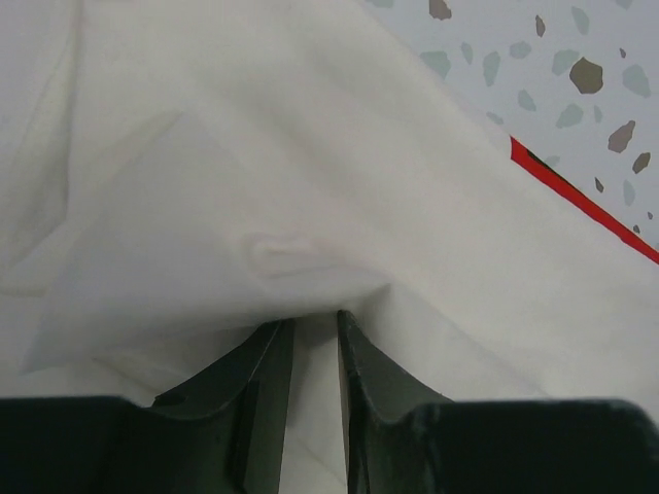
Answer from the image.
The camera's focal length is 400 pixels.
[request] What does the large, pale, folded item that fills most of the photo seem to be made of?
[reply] It seems to be made of soft woven fabric.
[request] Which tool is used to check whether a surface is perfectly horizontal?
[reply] A spirit level
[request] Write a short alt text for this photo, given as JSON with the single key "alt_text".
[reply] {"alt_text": "Dark gripper jaws over a rumpled off-white cloth on a speckled surface, with a strip of red at the cloth's edge"}
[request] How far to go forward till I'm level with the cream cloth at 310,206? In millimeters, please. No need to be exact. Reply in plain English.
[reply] In the pointing direction, the distance still to close between the jaws and the cream cloth at 310,206 is 34 millimetres.
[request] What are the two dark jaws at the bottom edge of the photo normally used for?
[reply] They are normally used for gripping and picking up objects.
